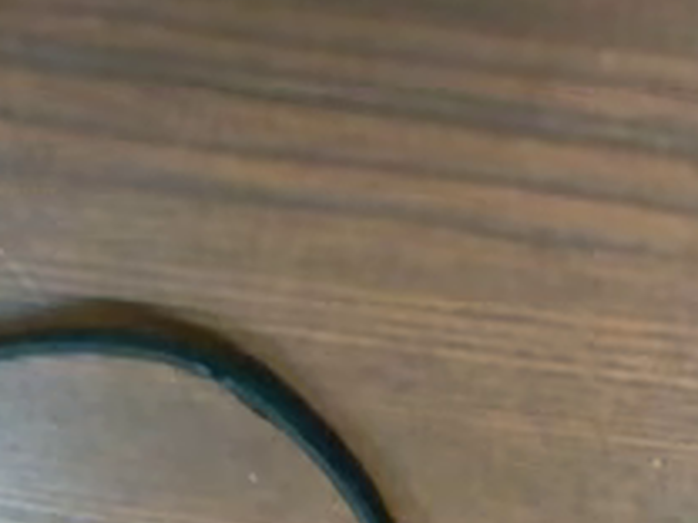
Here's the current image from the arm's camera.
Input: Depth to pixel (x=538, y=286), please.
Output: ~0.199 metres
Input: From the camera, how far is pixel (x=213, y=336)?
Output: ~0.221 metres
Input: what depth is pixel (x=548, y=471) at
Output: ~0.201 metres
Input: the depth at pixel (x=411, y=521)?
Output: ~0.211 metres
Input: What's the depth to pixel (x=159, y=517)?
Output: ~0.228 metres
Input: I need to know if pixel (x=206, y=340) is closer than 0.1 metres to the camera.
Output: no
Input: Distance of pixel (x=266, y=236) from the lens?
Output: ~0.215 metres
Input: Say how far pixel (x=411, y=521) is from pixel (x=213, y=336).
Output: ~0.052 metres
